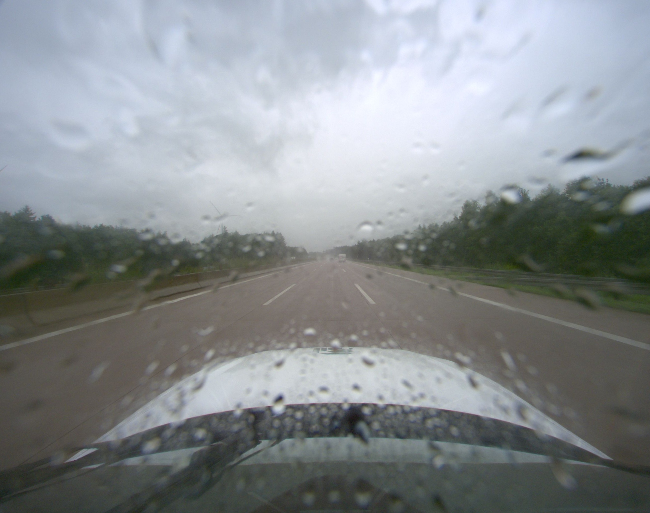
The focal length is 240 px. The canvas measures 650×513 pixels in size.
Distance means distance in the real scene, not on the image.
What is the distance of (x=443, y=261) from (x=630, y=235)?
39365 mm

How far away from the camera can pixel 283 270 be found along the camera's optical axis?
1105 inches

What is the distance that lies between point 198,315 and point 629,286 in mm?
12177

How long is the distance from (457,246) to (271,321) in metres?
53.1

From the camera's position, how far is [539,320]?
19.0ft

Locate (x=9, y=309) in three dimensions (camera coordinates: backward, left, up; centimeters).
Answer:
(-526, 692, -117)

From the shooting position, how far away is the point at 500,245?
42757mm

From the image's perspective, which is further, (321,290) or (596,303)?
(321,290)

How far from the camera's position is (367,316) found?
20.2 feet

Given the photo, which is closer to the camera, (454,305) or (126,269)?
(454,305)

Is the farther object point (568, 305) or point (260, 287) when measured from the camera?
point (260, 287)

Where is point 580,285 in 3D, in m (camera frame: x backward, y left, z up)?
(-8.39, -8.67, -1.04)

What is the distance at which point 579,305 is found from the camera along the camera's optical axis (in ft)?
23.5

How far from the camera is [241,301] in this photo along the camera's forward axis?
8.52 meters

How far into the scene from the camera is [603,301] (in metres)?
7.28

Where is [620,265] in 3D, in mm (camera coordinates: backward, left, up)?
(-20808, -24920, -891)

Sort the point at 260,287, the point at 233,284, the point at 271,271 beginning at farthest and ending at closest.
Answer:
the point at 271,271 > the point at 233,284 > the point at 260,287

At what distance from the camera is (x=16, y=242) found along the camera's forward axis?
4213cm

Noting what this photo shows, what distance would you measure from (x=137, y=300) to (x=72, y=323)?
239 cm

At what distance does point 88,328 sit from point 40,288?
219 centimetres

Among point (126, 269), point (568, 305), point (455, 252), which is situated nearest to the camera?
point (568, 305)

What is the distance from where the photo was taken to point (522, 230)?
3374 cm

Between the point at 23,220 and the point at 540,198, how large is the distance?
91539 millimetres
